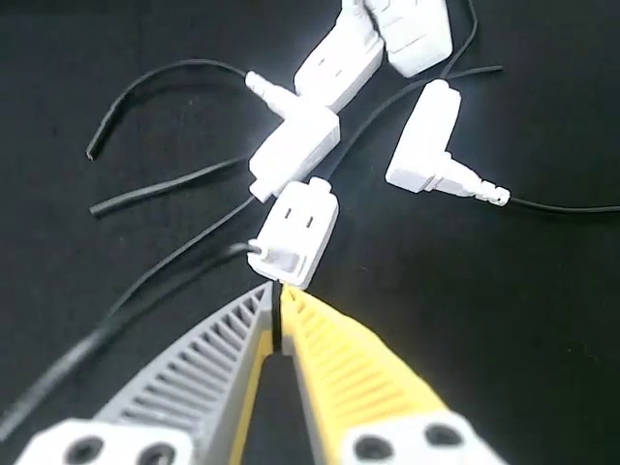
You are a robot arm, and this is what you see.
the white two-slot socket @ 294,228 z distance from camera (centimeters)	20.9
greater camera distance (point 109,95, the angled white plug @ 426,146)	point 109,95
closer one (point 506,194, point 254,311)	point 254,311
Distance (the angled white plug @ 426,146, point 109,95) (centimeters)	18.7
direct distance the white two-slot socket @ 294,228–point 506,194 (centimeters)	10.5
point 189,256 depth from viewpoint (centimeters)	23.0
